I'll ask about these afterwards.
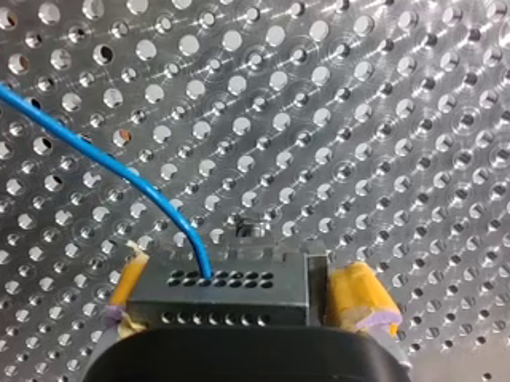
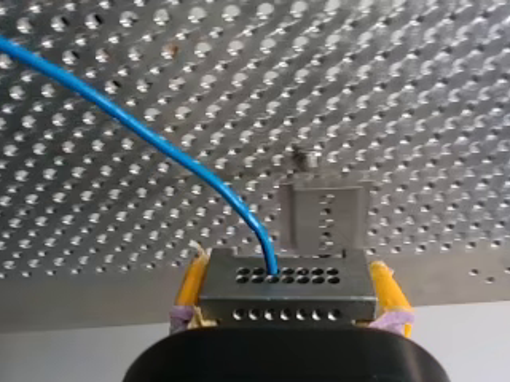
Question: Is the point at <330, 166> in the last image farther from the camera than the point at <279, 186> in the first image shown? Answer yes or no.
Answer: Yes.

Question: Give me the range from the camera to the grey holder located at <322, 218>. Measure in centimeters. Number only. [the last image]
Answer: 22.6

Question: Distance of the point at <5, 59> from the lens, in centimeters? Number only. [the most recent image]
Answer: 30.3

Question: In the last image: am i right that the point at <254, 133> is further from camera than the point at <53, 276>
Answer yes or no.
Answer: No.

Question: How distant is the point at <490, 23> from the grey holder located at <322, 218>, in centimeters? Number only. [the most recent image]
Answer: 17.2

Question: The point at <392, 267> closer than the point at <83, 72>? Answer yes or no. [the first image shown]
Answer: No.

